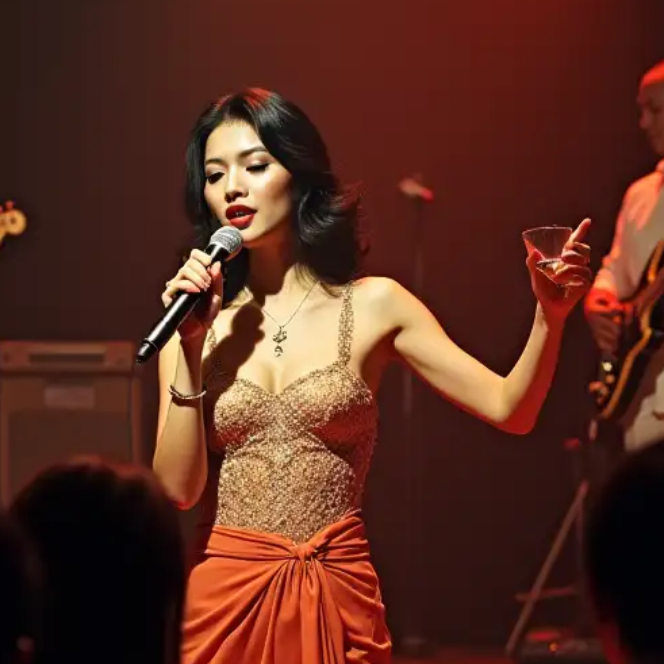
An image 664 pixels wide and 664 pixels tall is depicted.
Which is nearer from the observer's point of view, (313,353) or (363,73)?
(313,353)

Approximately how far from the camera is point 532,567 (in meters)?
7.08

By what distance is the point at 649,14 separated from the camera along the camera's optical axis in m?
7.07

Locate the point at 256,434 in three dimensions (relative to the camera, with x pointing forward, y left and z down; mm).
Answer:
(3160, 128, 174)

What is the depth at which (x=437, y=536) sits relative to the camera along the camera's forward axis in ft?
23.1

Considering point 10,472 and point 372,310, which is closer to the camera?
point 372,310

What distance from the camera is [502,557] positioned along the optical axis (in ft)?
23.3

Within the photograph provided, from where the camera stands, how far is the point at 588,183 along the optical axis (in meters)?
7.08

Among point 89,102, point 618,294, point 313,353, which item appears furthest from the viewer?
point 89,102

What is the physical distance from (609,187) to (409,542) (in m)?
1.53

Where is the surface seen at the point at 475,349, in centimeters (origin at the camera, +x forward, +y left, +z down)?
(701, -53, 7)

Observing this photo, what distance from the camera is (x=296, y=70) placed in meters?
7.00

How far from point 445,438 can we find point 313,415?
399 cm

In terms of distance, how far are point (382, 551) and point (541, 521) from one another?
2.03 feet

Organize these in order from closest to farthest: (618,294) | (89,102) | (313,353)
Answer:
(313,353)
(618,294)
(89,102)

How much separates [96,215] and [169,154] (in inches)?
14.0

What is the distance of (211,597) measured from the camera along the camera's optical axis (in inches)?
122

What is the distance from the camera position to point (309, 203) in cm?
327

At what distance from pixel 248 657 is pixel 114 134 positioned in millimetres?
4180

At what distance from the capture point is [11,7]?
694 cm

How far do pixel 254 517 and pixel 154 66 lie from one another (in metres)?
4.08

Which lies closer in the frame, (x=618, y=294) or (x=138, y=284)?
(x=618, y=294)

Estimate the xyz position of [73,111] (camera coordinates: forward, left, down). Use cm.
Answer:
(696, 96, -82)
